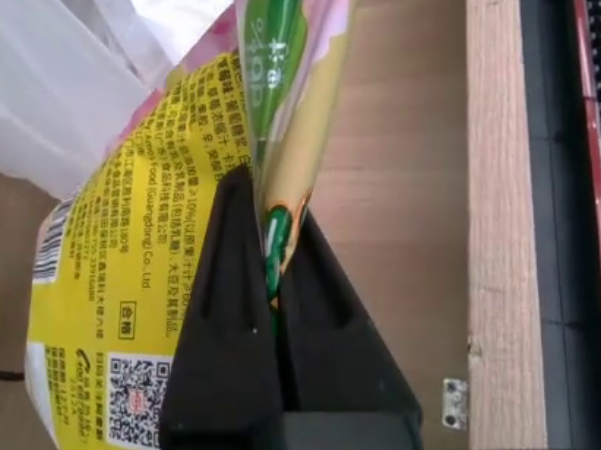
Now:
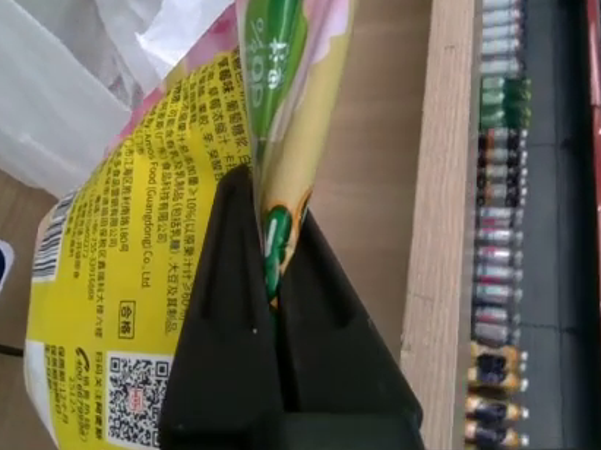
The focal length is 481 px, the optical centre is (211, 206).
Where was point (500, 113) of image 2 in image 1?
hidden
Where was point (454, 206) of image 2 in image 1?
[517, 183]
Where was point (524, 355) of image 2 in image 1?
hidden
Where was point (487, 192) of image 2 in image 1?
hidden
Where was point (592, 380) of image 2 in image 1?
[598, 375]
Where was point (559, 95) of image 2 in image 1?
[550, 89]
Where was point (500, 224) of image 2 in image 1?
hidden
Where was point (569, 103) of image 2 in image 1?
[560, 96]
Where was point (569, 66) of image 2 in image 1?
[558, 59]
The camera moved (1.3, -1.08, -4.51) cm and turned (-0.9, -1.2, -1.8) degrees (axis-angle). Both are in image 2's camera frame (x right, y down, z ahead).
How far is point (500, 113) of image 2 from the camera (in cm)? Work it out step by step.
Same point in image 1: hidden, so can't triangulate
Estimated depth: about 205.2 cm
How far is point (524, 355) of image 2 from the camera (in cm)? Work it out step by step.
Same point in image 1: hidden, so can't triangulate
Estimated depth: about 172.1 cm
